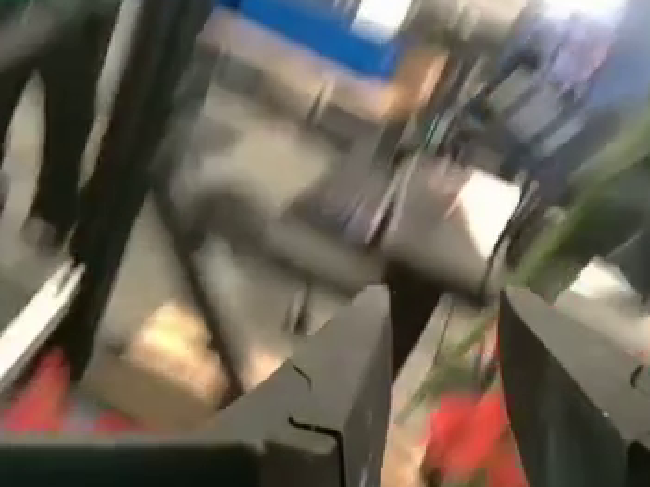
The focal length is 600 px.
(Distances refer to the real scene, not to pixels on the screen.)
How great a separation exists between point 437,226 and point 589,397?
826 mm

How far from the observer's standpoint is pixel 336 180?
3.466 ft

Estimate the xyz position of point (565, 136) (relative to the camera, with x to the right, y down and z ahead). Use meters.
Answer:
(0.112, -0.050, 0.265)

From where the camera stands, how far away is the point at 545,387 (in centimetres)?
7.7

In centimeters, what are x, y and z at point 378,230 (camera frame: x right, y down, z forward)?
(8.8, -2.1, 95.1)

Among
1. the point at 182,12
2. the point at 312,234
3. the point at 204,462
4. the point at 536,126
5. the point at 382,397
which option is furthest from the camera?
the point at 312,234

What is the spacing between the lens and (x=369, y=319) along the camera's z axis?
0.089 meters

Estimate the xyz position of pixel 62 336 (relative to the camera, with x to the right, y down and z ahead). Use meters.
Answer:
(-0.222, 0.078, 0.540)

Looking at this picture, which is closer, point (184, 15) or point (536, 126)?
point (536, 126)

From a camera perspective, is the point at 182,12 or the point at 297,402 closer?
the point at 297,402

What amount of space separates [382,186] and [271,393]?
107.1 centimetres

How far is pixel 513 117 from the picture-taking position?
27.6 cm

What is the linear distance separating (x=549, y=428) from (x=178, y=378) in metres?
0.540

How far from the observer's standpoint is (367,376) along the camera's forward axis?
0.073m

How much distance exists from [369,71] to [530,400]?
2.216 meters

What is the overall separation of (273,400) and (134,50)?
0.426 metres

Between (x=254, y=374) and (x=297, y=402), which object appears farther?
(x=254, y=374)

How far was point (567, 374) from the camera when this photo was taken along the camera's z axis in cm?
7.0

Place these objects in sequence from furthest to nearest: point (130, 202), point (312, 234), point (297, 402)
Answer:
1. point (312, 234)
2. point (130, 202)
3. point (297, 402)

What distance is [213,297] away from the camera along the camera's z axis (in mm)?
490

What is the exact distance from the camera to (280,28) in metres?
2.234

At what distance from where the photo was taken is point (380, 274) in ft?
2.788

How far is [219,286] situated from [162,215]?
0.071 m
